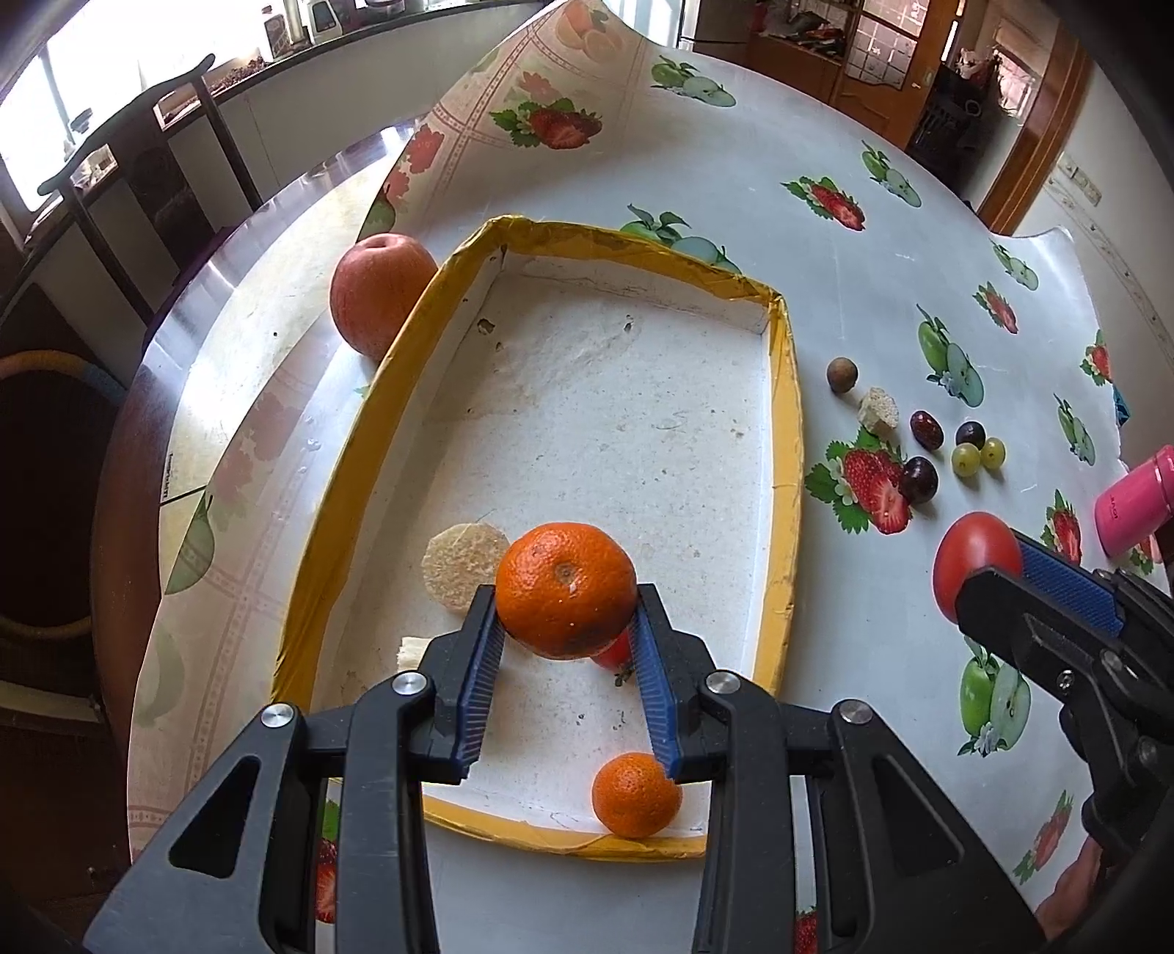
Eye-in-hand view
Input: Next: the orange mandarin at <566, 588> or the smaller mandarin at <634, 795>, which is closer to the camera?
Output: orange mandarin
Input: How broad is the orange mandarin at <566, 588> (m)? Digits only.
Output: 0.034
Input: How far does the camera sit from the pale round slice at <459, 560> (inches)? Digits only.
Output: 6.8
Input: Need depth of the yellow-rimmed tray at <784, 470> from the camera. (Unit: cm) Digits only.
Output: 19.8
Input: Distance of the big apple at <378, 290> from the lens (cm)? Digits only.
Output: 20.6
